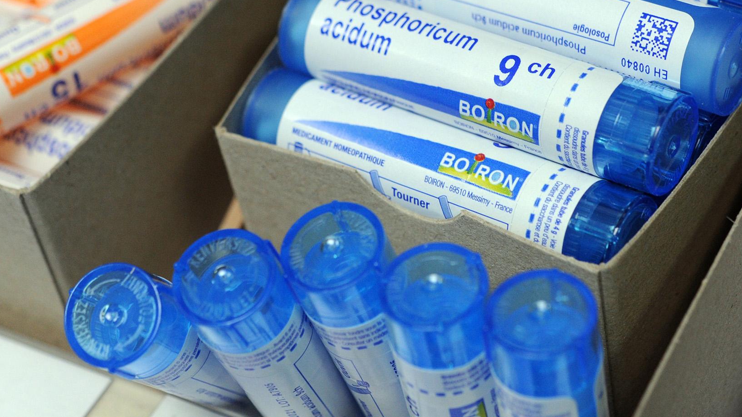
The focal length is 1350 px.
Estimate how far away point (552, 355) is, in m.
0.17
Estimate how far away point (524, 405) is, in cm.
17.6
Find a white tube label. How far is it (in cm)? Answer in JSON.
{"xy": [432, 164], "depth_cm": 21.0}
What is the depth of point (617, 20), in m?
0.21
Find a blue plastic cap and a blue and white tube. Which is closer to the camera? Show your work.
Blue plastic cap: at (544, 334), depth ≈ 17.3 cm
Blue and white tube: at (490, 87), depth ≈ 20.9 cm
Comparison: 17.3 < 20.9
Closer to the camera: blue plastic cap
